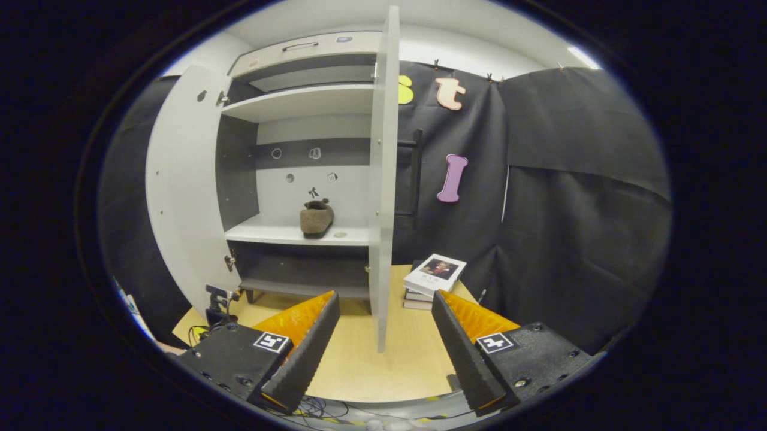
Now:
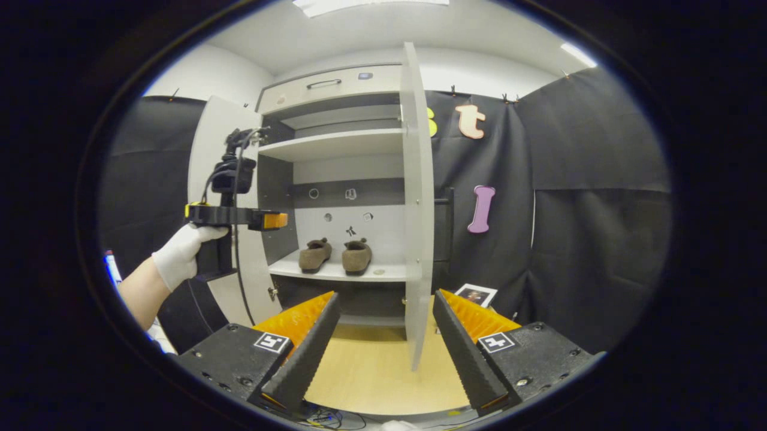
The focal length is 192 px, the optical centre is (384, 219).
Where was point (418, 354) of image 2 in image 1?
[383, 330]
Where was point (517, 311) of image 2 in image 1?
[486, 287]
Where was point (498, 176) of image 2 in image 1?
[472, 148]
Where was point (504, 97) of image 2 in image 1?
[489, 76]
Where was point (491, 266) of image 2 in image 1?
[460, 238]
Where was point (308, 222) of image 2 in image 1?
[269, 184]
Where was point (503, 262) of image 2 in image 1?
[471, 235]
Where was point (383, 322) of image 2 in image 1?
[346, 293]
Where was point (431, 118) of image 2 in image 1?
[408, 86]
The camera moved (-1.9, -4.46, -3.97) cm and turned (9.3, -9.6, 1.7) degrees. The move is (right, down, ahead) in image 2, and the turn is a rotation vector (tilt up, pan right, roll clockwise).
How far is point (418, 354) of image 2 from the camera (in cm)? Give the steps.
Match in image 1: (383, 330)
Lens distortion: too large to triangulate
Depth by eye ≈ 29.0 cm
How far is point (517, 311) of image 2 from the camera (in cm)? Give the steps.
Match in image 1: (486, 287)
Lens distortion: too large to triangulate
Depth by eye ≈ 98.0 cm
